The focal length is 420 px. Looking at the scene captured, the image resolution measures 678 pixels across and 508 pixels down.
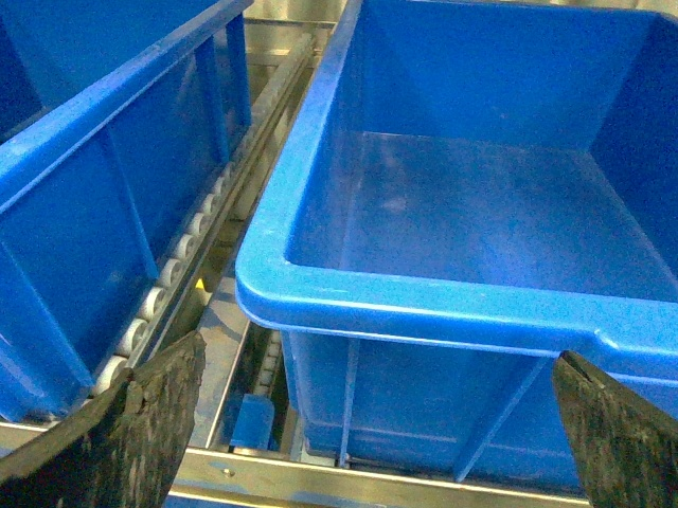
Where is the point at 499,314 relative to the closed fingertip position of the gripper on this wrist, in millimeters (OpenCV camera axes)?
(39, -5, 25)

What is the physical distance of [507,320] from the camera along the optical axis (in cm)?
12.5

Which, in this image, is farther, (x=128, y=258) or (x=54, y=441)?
(x=128, y=258)

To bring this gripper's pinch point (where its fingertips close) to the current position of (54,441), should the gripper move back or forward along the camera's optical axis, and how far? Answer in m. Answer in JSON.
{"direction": "back", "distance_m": 0.040}

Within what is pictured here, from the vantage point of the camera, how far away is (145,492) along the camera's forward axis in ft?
0.26

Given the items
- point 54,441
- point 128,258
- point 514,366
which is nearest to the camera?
point 54,441

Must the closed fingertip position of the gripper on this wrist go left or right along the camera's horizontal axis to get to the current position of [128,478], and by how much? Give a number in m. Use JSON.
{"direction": "left", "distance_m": 0.045}

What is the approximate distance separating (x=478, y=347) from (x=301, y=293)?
0.06 metres

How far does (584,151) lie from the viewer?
0.56 m

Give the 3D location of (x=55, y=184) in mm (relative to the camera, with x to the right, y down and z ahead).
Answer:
(-147, -39, 217)

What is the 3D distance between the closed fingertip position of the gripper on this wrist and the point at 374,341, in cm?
5.1

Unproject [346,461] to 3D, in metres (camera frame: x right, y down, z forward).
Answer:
(0.005, 0.123, 0.256)

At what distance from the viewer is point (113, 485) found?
0.07m

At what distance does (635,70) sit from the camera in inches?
18.69

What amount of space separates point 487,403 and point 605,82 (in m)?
0.49

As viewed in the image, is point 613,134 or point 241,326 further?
point 613,134

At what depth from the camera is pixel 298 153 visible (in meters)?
0.20

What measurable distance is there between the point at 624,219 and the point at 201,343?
0.50 metres

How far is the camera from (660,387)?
142 mm

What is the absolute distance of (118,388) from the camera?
0.249 ft

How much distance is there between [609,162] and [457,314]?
0.50 m

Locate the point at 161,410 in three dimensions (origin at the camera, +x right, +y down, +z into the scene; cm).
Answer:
(-3.4, 2.9, 8.0)

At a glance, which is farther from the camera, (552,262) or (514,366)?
(552,262)

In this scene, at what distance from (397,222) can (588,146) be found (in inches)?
12.06

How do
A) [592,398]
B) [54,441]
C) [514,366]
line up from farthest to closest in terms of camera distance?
[514,366] > [592,398] > [54,441]

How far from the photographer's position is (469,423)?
198mm

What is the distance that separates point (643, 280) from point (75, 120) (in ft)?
1.52
